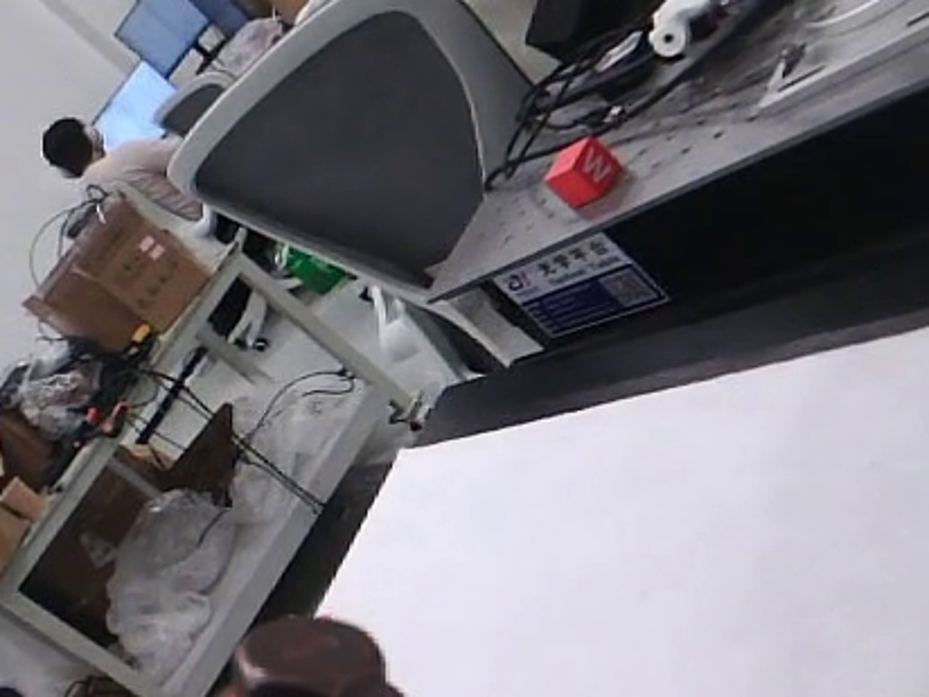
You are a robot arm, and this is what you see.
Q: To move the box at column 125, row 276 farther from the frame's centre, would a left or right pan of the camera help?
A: Right
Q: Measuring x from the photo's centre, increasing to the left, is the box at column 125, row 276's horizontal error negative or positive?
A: Positive
